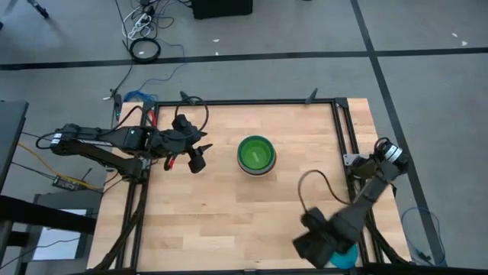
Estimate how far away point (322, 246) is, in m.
0.617
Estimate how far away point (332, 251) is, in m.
0.618
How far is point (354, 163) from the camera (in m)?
0.930
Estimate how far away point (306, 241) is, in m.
0.724
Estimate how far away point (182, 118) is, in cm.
76.6
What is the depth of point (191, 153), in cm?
74.9
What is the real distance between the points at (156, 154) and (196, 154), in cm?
11.8
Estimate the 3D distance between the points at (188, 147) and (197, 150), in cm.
4.0
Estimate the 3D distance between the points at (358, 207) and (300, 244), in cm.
22.4
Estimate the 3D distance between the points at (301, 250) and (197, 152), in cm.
42.5
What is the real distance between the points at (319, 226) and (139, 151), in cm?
54.5
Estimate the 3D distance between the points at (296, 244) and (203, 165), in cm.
36.2
